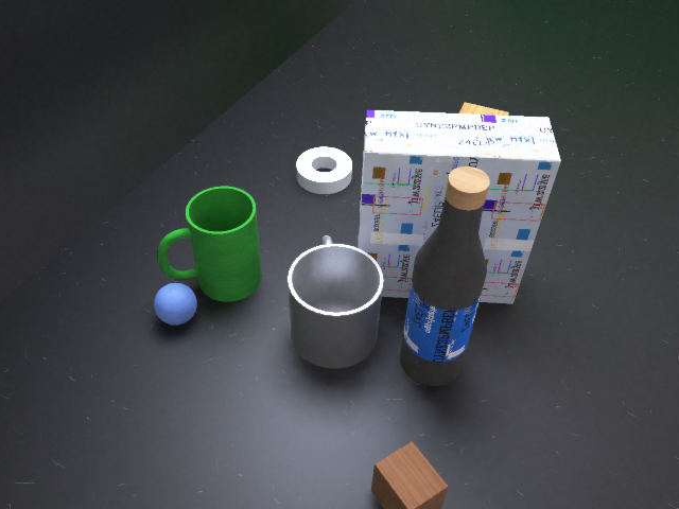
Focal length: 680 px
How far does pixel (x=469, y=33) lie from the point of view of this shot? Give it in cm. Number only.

111.2

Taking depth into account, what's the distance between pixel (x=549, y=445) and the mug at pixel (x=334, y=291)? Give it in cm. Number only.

25.1

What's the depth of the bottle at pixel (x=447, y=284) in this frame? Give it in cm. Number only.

54.5

